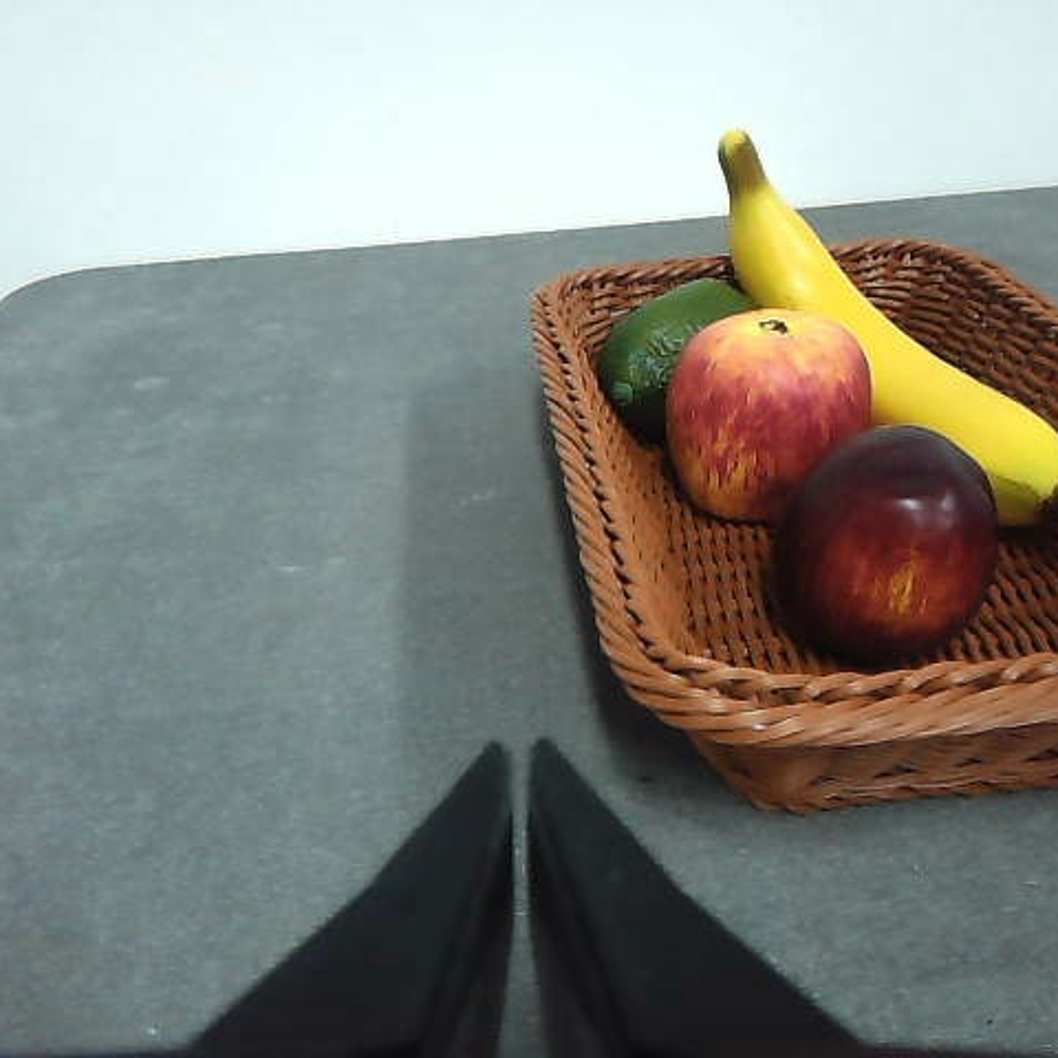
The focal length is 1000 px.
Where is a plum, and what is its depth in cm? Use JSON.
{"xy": [884, 545], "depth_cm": 26.4}
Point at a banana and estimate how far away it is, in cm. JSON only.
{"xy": [880, 355], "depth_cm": 36.6}
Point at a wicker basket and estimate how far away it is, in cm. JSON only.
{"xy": [682, 664], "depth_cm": 21.7}
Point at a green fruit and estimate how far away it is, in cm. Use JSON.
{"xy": [664, 344], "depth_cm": 38.4}
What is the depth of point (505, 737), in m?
0.289
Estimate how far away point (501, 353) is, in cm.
52.8
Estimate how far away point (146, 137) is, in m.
0.652
